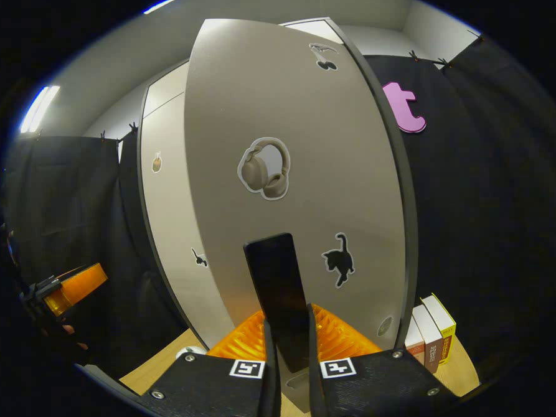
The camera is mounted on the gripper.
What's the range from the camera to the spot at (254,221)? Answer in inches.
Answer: ~4.8 in
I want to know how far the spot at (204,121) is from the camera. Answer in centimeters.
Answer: ~11.1 cm
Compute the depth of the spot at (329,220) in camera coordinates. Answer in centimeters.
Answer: ~14.0 cm
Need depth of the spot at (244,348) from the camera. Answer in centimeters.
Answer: ~7.4 cm
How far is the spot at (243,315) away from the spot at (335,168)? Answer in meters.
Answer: ~0.136 m
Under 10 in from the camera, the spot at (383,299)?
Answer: Yes
